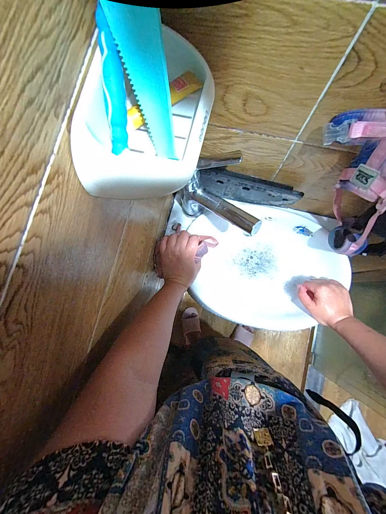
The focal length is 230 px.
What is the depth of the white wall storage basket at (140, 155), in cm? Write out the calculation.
Opposite edges: (163, 25), (163, 196)
Physical size ≈ 14.7 cm
Size in pixels = 196 − 25 = 171 px
Distance from the camera = focal length × physical size / size in pixels = 230 × 14.7 / 171 = 19.8 cm
